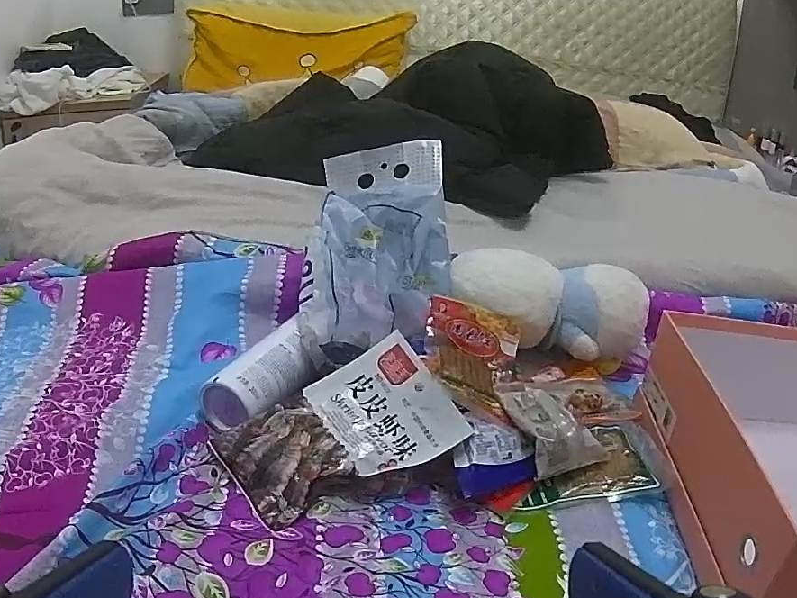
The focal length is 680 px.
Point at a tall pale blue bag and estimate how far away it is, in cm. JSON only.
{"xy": [380, 249], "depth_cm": 69.4}
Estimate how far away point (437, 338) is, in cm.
62.1
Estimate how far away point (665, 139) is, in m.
1.259
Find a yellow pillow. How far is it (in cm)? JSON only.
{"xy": [290, 41], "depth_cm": 169.0}
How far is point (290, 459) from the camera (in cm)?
52.1
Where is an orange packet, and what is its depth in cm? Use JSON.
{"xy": [466, 348], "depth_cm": 61.8}
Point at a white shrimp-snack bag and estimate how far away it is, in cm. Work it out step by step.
Location: (385, 412)
Edge pixels: (246, 495), (443, 385)
Size in pixels = sqrt((443 - 246)^2 + (495 - 385)^2) = 226 px
True size: about 18.0 cm
Distance from the camera = focal length * true size / size in pixels = 680 * 18.0 / 226 = 54.2 cm
